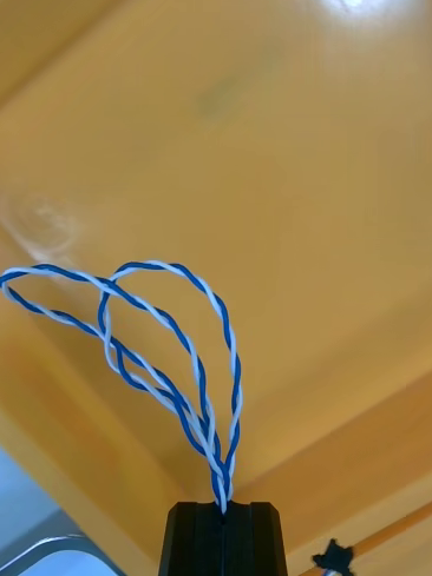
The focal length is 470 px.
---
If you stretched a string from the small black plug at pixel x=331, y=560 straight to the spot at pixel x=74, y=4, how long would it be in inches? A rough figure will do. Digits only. 12
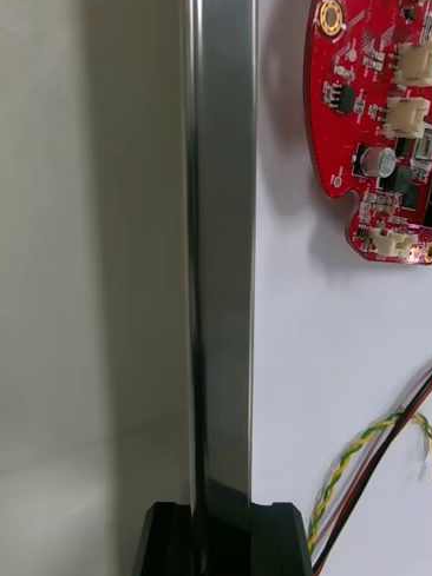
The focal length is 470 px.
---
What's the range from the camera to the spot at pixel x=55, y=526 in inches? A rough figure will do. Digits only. 4
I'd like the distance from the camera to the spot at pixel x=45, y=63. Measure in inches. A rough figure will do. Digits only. 3
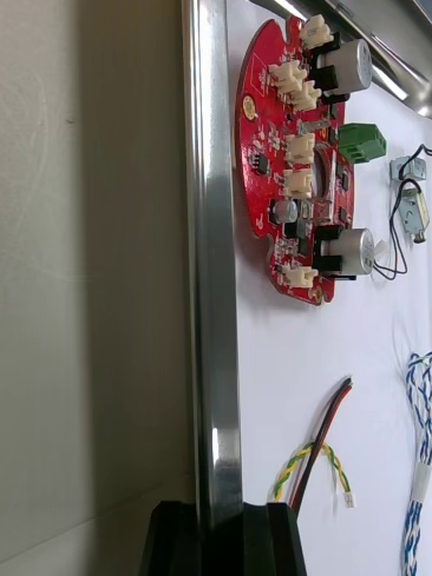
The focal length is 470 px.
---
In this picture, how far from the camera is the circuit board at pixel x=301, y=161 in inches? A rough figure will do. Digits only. 6
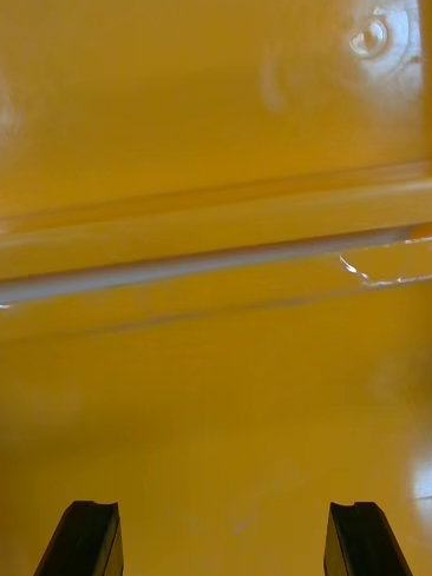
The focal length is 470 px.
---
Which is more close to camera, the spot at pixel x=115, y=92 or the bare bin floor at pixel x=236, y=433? spot at pixel x=115, y=92
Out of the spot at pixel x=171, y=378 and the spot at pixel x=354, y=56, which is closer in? spot at pixel x=354, y=56
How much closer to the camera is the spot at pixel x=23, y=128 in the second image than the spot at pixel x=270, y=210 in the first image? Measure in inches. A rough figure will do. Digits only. 7
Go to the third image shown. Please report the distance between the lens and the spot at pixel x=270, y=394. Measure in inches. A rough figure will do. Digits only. 6
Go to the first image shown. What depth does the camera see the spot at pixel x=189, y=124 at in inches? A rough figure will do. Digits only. 10
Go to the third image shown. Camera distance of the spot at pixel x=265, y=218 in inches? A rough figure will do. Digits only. 5
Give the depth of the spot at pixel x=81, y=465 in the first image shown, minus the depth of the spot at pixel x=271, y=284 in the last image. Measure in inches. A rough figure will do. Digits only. 3
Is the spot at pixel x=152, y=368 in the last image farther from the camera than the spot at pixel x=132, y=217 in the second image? Yep.
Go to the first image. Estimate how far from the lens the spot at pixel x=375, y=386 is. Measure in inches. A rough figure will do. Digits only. 11
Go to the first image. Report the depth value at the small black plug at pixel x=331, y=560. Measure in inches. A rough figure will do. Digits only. 10
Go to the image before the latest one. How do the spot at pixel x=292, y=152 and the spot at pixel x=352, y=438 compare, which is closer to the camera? spot at pixel x=292, y=152
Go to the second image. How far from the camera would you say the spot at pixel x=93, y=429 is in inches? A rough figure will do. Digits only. 4
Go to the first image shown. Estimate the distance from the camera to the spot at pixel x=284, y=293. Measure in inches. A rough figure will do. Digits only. 11
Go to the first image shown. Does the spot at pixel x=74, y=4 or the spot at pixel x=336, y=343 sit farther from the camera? spot at pixel x=336, y=343
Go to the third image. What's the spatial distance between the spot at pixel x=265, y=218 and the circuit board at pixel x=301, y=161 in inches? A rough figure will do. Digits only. 1
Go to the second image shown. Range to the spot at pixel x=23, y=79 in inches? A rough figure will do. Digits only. 3
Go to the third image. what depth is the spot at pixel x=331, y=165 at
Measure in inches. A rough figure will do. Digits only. 7
